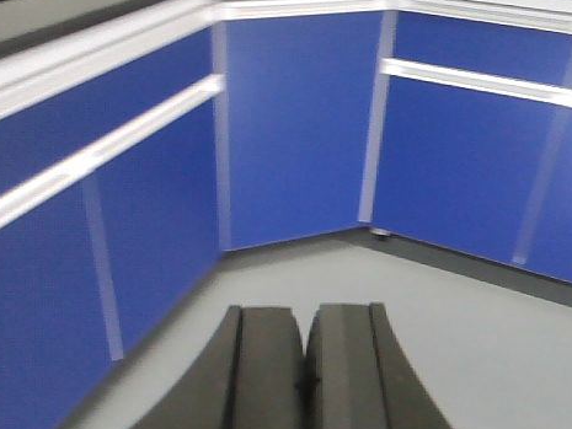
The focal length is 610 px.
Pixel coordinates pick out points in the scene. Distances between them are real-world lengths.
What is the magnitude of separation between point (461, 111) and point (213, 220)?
614mm

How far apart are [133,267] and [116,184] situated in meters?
0.186

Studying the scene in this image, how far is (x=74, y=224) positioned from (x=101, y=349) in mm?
278

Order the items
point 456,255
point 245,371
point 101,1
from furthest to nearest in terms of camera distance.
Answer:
1. point 456,255
2. point 101,1
3. point 245,371

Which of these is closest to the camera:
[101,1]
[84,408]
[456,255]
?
[101,1]

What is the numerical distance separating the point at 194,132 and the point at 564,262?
34.89 inches

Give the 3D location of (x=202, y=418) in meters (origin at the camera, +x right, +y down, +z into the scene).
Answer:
(-0.012, 0.029, 0.088)

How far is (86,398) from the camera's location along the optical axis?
121.5 cm

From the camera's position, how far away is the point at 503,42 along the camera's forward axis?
121.1cm

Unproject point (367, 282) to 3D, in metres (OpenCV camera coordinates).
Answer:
(0.205, 0.171, 1.532)

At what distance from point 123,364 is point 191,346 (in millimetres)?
143

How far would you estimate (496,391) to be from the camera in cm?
123.1

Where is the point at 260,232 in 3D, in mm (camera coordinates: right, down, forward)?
(-65, 46, 1513)

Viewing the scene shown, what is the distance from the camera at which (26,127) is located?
0.821m

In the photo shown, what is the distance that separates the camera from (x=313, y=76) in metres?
1.319

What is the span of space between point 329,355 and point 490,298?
1.474m

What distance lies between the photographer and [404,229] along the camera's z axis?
1.545 metres

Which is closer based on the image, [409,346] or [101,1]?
[101,1]

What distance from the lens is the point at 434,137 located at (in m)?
1.382

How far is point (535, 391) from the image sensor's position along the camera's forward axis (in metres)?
1.231

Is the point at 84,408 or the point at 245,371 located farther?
the point at 84,408

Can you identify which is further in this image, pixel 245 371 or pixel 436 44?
pixel 436 44

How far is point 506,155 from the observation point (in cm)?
132.6
